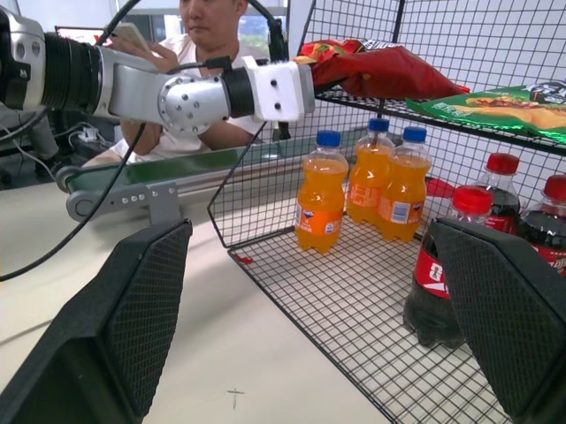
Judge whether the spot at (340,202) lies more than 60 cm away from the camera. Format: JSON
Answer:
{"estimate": false}
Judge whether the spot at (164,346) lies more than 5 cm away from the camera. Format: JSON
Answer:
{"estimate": true}
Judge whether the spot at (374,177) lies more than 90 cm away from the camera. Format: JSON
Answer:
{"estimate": false}
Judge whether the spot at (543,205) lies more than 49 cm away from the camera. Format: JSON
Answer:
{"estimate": false}
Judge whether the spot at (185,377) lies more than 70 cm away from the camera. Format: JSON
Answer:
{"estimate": false}
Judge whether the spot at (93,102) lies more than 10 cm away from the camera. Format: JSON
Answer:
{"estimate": true}
